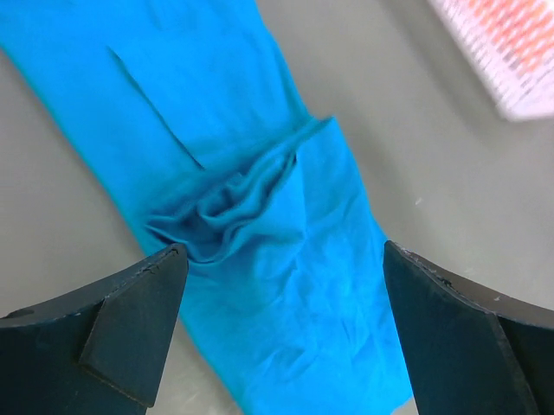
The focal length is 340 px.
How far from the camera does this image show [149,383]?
0.109 meters

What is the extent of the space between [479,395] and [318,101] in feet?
0.832

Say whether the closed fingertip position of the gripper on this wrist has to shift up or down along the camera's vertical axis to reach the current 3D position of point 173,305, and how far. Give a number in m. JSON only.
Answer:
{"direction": "down", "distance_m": 0.019}

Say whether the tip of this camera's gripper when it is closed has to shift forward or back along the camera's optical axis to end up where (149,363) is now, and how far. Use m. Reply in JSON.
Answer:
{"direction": "back", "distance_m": 0.041}

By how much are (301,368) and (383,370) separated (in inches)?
2.38

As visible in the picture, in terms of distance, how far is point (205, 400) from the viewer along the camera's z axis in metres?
0.219

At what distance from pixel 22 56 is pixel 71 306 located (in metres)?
0.193

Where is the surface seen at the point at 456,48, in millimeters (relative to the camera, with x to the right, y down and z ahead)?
(193, -176, 369)

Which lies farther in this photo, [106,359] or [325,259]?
[325,259]

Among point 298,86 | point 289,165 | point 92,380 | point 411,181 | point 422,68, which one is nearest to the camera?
point 92,380

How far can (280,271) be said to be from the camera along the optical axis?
0.223m

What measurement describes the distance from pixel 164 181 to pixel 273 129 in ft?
0.275

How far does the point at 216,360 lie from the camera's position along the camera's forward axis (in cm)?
20.1

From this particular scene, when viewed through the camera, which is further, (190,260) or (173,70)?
(173,70)

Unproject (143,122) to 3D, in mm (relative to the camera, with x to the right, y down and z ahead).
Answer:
(-90, -56, 218)

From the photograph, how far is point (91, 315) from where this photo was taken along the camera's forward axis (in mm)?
77

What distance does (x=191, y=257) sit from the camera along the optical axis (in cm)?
19.3

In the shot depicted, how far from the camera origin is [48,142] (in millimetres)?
210

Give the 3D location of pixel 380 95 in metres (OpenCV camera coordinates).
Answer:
(0.093, -0.106, 0.317)

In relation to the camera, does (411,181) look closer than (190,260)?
No

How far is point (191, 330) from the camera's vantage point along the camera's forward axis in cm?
20.3

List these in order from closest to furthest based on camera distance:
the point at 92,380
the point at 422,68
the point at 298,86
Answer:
1. the point at 92,380
2. the point at 298,86
3. the point at 422,68

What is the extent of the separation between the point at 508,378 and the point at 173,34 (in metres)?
0.252

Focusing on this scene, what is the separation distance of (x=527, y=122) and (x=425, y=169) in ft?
0.585

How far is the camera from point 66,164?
212 mm

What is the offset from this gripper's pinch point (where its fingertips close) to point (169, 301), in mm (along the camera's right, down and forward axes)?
(-43, 16, -22)

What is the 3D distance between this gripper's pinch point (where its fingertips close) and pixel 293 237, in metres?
0.070
